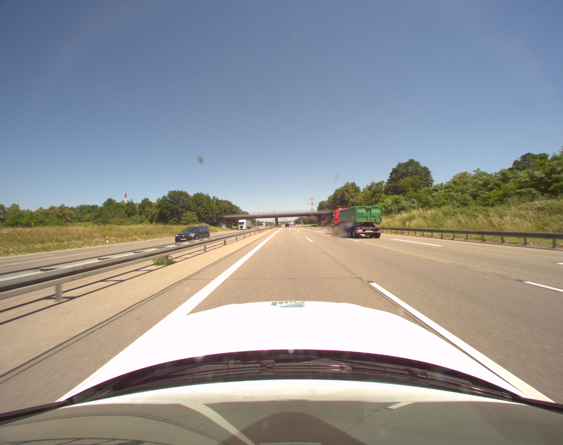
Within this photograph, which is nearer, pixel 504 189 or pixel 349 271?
pixel 349 271

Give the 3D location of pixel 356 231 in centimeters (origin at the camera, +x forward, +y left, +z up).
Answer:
(2018, -682, -93)

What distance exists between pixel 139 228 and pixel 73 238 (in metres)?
13.7

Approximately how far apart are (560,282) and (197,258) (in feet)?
38.1

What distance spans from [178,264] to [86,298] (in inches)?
145

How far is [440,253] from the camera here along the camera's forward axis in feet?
32.5

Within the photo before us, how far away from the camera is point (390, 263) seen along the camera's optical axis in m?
7.66

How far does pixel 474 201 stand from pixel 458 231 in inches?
644

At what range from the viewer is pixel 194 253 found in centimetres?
1173

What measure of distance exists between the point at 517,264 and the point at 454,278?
3816 millimetres

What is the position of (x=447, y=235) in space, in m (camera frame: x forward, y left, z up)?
(19.17, -14.77, -1.27)

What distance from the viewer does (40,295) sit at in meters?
4.81

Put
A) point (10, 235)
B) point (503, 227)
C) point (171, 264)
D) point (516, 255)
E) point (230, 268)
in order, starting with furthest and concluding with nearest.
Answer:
point (10, 235), point (503, 227), point (516, 255), point (171, 264), point (230, 268)

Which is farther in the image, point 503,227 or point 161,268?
point 503,227

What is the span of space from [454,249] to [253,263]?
35.5 feet

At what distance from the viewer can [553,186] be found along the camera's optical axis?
19744mm

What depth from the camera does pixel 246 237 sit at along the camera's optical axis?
25.4 meters

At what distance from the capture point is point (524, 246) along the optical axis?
12.2 m

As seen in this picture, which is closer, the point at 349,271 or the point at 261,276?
the point at 261,276

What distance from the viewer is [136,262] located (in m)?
6.23

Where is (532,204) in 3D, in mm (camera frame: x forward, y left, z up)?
(16136, -18934, 1287)

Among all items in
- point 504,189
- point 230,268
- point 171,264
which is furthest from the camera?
point 504,189

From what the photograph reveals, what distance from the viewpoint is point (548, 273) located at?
592cm
